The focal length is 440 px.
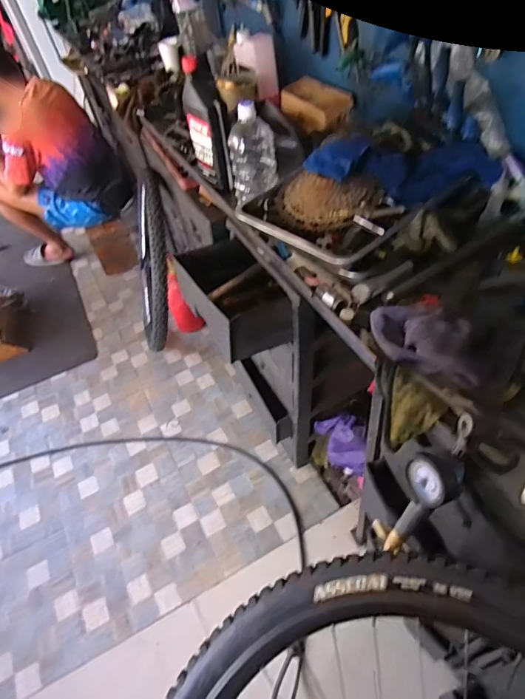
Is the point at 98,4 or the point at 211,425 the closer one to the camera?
the point at 211,425

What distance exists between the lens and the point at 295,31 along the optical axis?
3.670ft

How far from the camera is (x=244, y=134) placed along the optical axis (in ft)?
2.683

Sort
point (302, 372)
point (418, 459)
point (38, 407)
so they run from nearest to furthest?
1. point (418, 459)
2. point (302, 372)
3. point (38, 407)

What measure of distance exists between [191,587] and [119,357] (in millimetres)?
985

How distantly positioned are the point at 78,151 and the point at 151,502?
4.853 ft

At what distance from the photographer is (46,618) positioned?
125.1 cm

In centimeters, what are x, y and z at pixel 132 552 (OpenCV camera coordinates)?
(-39.5, 61.8, 134.3)

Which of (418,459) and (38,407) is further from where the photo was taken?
(38,407)

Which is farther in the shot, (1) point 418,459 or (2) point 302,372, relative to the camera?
(2) point 302,372

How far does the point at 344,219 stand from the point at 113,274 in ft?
5.717

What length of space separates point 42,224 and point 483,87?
221.3cm

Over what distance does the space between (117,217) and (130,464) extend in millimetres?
1250

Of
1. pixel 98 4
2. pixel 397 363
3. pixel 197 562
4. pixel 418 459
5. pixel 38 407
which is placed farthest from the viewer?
pixel 98 4

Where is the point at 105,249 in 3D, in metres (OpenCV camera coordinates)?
(-0.774, -0.494, 2.173)

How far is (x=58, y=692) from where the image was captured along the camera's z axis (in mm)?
1143

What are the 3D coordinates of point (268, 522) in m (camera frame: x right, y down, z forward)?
(0.017, 0.530, 1.353)

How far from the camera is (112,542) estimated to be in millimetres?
1373

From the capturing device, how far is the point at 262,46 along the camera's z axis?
117.6 cm

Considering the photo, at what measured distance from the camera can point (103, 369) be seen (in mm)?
1862

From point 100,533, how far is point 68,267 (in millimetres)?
1480

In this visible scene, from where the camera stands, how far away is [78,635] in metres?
1.217

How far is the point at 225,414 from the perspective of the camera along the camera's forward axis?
1641mm
